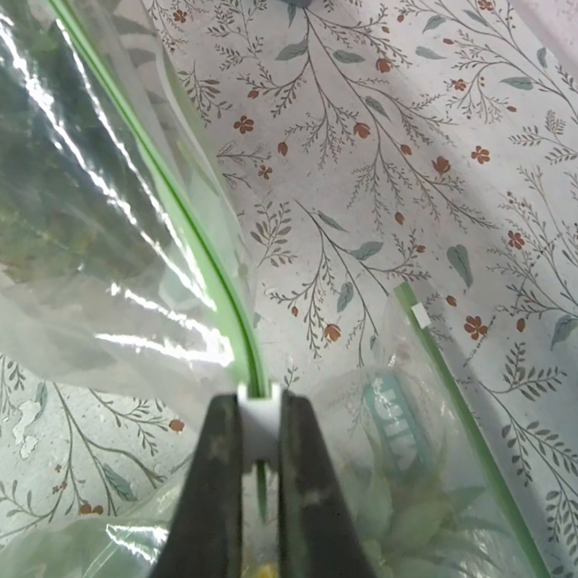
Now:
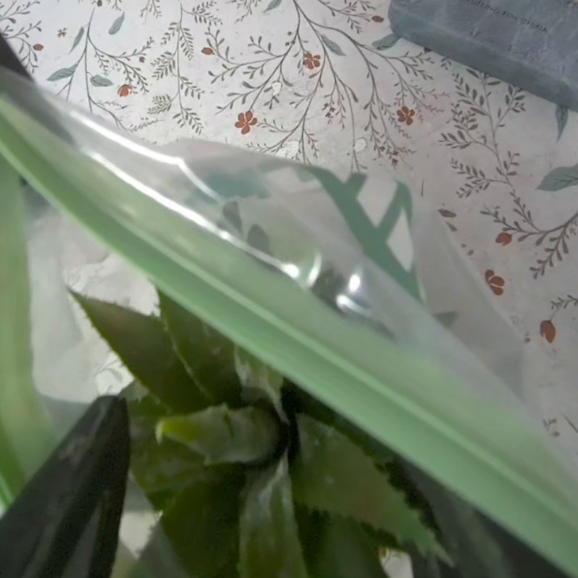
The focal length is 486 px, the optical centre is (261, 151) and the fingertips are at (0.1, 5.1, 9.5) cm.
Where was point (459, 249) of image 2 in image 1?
[221, 105]
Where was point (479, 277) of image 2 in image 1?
[236, 122]
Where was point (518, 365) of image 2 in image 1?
[262, 173]
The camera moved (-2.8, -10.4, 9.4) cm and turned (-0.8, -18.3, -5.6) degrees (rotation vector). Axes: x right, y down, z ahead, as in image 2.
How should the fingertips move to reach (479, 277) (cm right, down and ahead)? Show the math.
Match in image 1: (236, 122)
Lens distortion: small, but non-square pixels can throw off triangulation
Depth ≈ 31.6 cm
Right of the camera ≈ 14.2 cm
Down from the camera ≈ 7.7 cm
From the fingertips = (right, down, depth) - fingertips = (14.2, 7.7, 31.6) - (0.1, 5.1, 9.5) = (14.1, 2.6, 22.1) cm
Between the fingers? no
